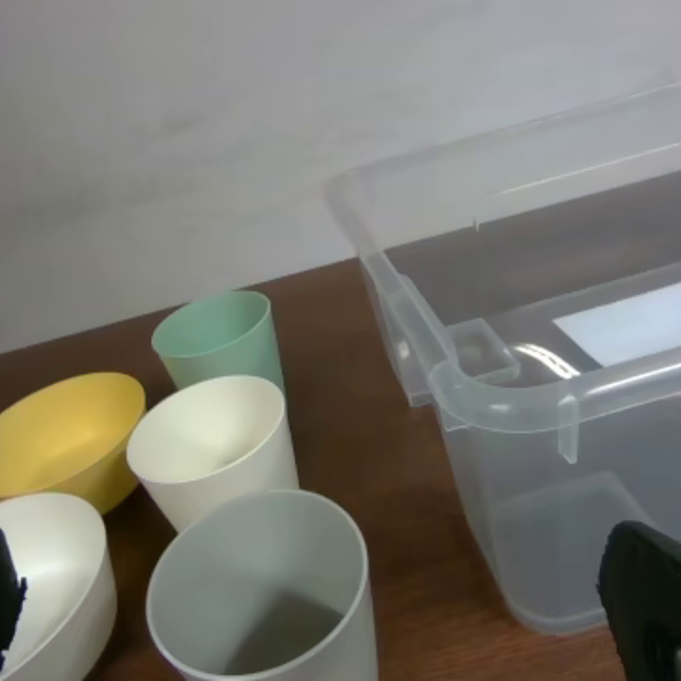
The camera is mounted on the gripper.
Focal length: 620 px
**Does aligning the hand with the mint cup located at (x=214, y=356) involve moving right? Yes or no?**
no

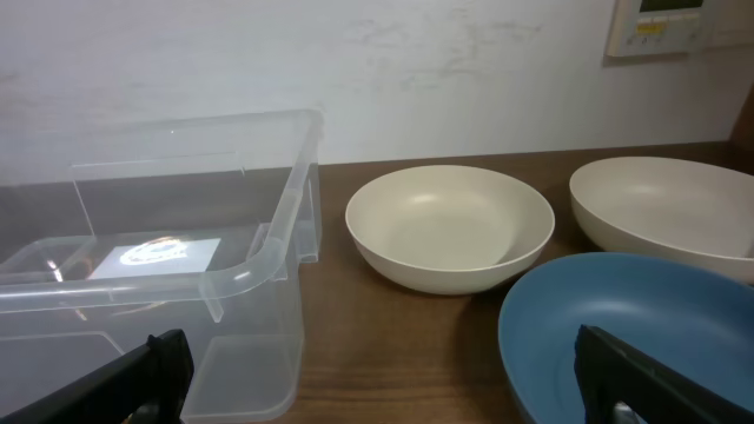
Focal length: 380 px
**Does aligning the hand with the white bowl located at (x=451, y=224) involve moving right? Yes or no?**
yes

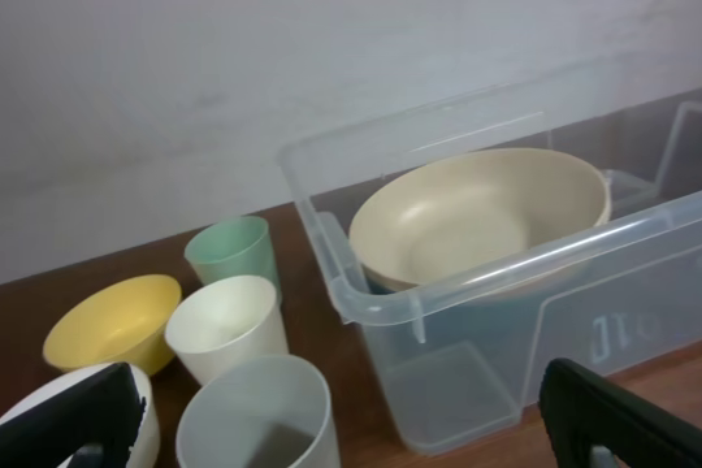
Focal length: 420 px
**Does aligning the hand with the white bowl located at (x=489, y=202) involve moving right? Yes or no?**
yes

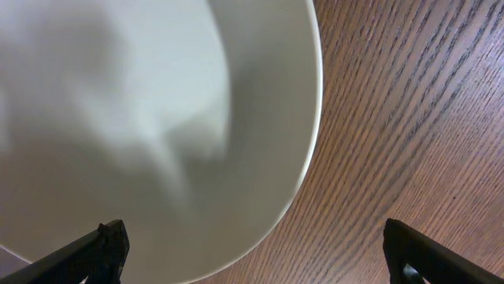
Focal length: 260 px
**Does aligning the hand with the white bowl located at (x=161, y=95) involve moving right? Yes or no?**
no

